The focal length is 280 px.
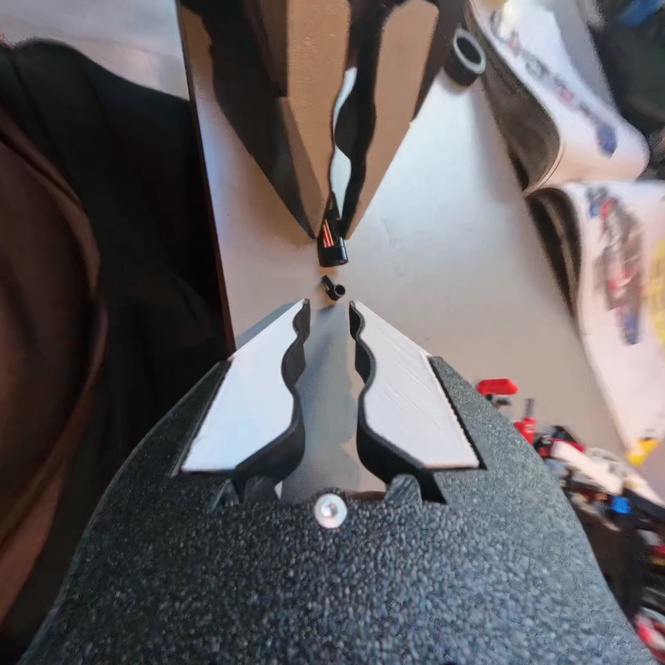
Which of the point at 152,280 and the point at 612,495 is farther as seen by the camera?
the point at 152,280

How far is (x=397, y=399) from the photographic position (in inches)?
3.16

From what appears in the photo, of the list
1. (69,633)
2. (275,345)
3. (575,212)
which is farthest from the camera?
(575,212)

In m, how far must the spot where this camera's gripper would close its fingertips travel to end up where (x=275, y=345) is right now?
0.058

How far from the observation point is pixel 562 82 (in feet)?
0.990

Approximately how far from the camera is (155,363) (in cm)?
19.4

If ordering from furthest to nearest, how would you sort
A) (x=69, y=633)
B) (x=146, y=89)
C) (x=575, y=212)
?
(x=146, y=89)
(x=575, y=212)
(x=69, y=633)

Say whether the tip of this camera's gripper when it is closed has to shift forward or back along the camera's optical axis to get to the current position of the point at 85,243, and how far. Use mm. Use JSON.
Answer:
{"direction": "forward", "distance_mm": 36}

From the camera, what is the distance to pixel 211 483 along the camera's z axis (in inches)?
2.35

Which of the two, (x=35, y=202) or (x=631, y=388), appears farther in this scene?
(x=631, y=388)

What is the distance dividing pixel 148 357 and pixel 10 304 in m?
0.079

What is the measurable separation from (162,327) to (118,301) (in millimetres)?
31

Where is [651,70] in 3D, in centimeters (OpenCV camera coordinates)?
(47.9, -39.3, 41.9)

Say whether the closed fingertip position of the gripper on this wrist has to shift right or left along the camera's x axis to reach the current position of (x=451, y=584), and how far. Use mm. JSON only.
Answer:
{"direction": "right", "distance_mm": 19}

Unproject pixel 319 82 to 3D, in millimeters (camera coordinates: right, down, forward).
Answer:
(-5, -105, 117)

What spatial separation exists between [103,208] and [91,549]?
233 mm

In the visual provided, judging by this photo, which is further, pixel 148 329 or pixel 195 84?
pixel 148 329

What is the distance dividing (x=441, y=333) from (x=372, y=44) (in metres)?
0.154

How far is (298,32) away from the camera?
0.349 ft

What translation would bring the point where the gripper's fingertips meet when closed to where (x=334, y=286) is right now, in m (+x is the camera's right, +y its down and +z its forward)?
(0.001, -0.012, 0.005)

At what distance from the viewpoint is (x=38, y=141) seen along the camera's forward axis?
0.640 ft

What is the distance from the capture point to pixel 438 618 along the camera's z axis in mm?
40

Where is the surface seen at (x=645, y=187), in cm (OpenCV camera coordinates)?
(33.3, -15.5, 29.7)

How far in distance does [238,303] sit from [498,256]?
214mm

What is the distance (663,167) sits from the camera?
41.3cm

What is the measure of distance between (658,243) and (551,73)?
0.710 feet

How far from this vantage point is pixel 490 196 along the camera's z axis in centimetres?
24.5
